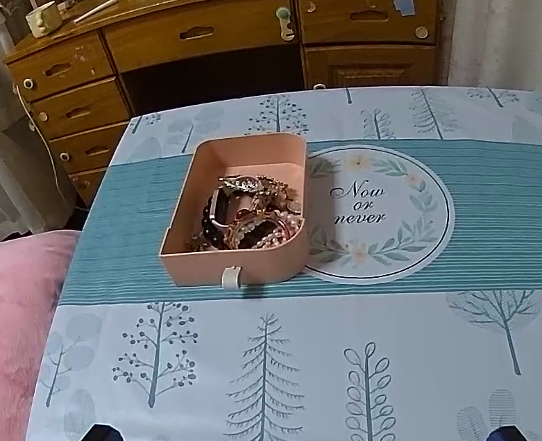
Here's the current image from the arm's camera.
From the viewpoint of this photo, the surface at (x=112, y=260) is eighteen inches away.
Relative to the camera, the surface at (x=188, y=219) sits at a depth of seventeen inches.
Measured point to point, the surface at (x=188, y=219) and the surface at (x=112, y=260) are four inches apart.
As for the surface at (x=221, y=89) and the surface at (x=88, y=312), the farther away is the surface at (x=221, y=89).
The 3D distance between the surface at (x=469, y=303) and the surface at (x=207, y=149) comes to thirteen inches.
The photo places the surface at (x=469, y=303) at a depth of fourteen inches.
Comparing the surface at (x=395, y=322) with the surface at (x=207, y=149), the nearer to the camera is the surface at (x=395, y=322).
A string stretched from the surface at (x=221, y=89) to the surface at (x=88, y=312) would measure forty-one inches.
